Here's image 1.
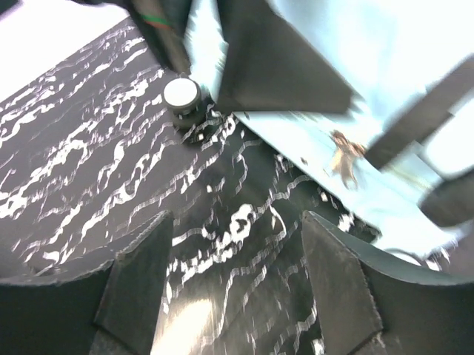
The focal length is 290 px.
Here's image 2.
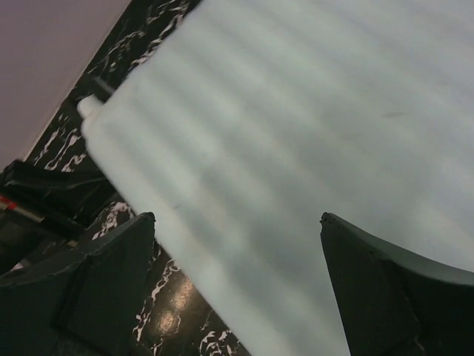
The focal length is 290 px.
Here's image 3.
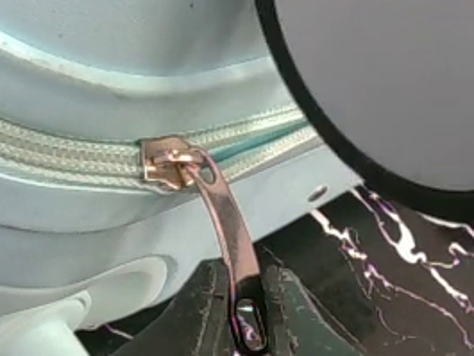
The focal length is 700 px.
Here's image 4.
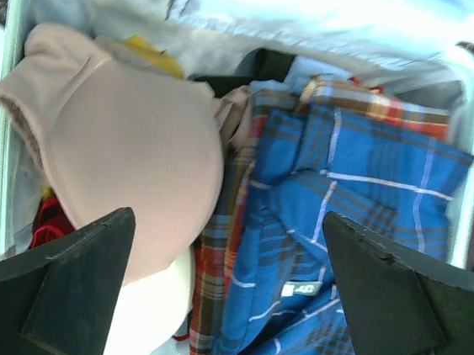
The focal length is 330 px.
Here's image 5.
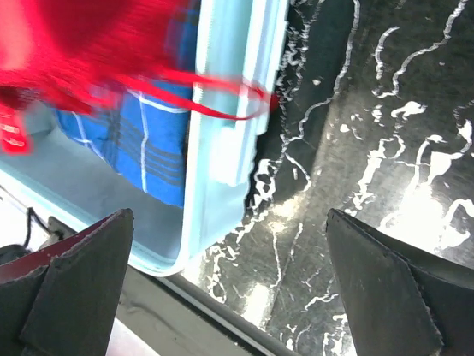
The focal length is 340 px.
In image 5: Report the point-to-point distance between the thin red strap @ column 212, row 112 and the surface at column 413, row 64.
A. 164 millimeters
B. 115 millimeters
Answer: A
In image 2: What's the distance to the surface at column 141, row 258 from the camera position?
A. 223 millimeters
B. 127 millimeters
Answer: B
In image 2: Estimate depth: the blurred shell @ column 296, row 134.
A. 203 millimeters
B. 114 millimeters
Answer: A
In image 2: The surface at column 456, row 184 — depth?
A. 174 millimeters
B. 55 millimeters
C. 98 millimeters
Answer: A
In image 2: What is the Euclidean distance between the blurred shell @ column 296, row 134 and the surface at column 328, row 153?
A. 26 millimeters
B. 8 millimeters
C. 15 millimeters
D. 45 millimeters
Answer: A
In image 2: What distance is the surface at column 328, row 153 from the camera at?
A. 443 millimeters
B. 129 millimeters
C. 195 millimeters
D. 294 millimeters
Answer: C
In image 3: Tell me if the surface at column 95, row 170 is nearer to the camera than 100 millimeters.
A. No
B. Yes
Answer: A
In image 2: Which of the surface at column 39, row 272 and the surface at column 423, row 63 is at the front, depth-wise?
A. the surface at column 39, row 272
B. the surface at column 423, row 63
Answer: A
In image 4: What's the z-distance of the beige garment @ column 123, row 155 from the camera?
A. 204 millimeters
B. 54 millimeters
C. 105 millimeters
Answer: A
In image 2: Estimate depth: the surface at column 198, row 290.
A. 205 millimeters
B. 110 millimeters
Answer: A
